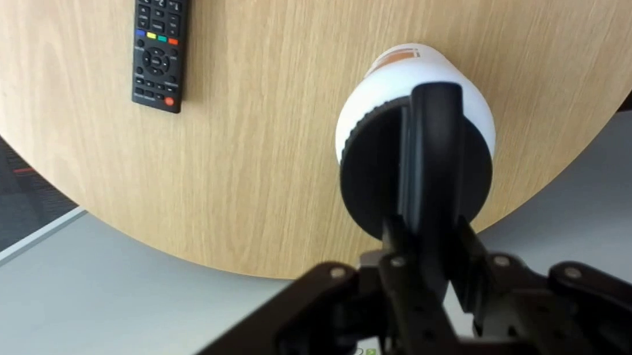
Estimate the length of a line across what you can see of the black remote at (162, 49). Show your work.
Actual size ~ 5.1 cm
Opposite edges: (134, 47), (184, 51)
Apparent size = sqrt((184 - 134)**2 + (51 - 47)**2) = 50 px
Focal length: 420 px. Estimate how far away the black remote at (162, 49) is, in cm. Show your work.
Distance = focal length * actual size / apparent size = 420 * 5.1 / 50 = 42.8 cm
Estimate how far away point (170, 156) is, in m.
0.483
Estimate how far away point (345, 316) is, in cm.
11.8
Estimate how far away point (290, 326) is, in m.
0.098
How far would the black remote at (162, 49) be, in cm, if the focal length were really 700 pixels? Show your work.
Distance = focal length * actual size / apparent size = 700 * 5.1 / 50 = 71.4 cm
